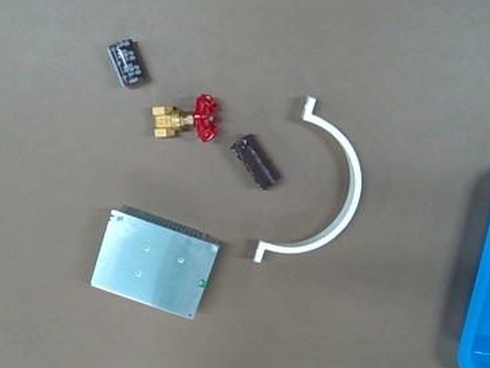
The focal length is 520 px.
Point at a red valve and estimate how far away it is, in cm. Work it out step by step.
Position in the image: (206, 115)
Edges: (206, 95), (206, 141)
Apparent size = 141 - 95 = 46 px
Real size ≈ 4.9 cm
Depth = focal length · real size / apparent size = 520 · 4.9 / 46 = 55.4 cm
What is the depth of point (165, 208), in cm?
63.0
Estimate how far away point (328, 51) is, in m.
0.575
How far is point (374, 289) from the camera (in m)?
0.632
